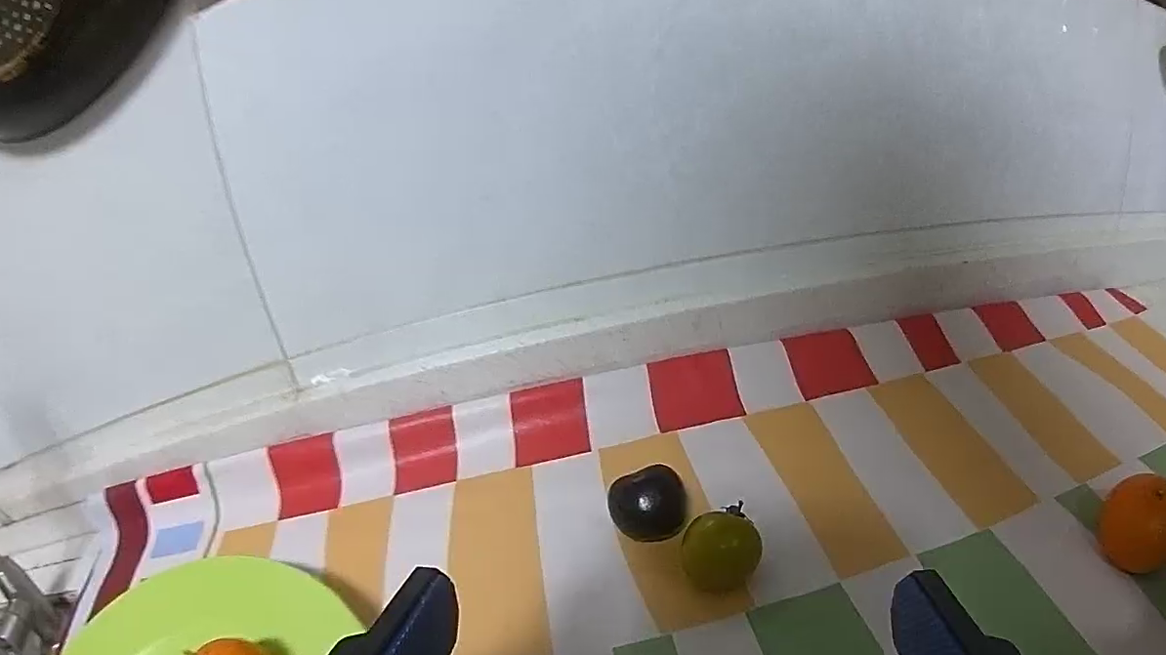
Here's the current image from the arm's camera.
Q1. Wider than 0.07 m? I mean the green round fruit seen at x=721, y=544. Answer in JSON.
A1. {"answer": false}

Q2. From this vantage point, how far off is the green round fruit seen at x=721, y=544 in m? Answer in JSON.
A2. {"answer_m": 0.203}

